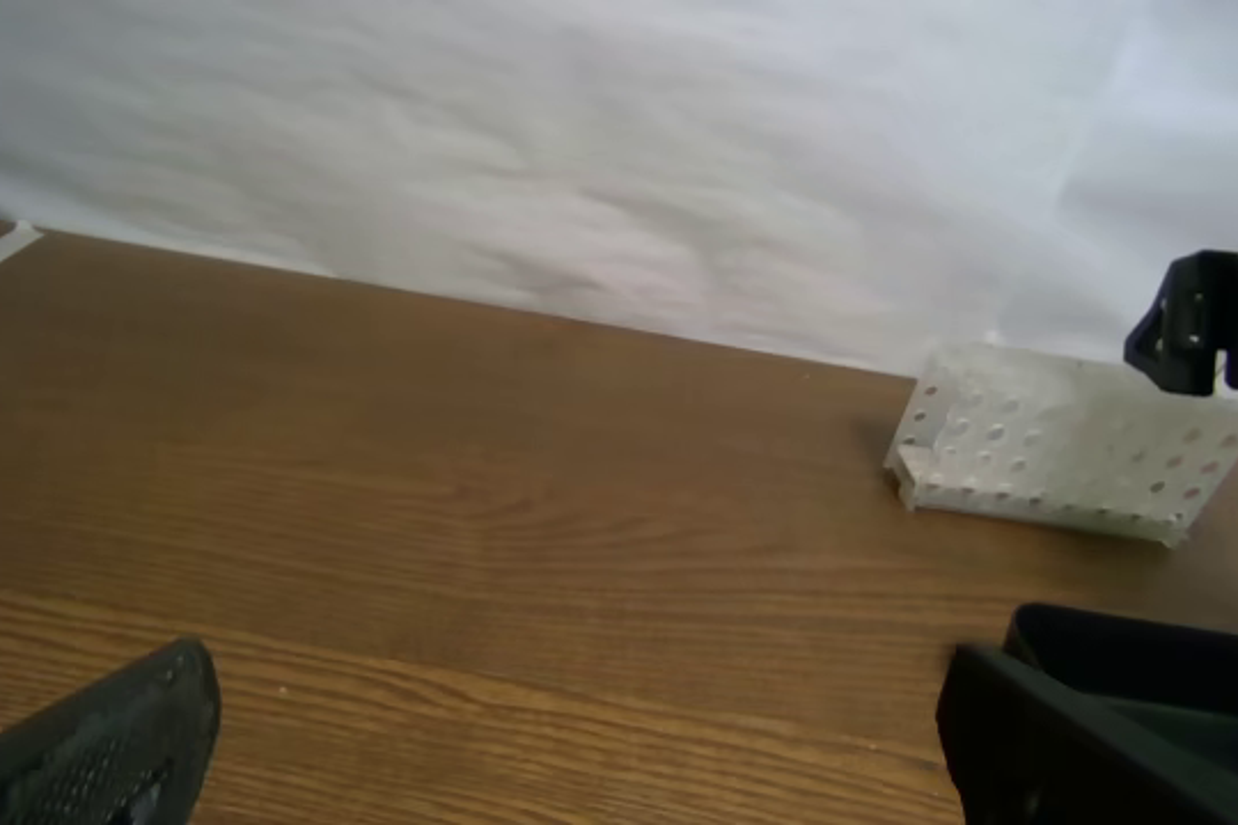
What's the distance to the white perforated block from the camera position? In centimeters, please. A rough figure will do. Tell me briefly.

From where the picture was taken, the white perforated block is about 44 cm away.

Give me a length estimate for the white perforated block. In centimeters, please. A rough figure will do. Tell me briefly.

Measured end to end, the white perforated block is approximately 19 cm.

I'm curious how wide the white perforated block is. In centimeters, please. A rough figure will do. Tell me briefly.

The white perforated block has a width of 10 cm.

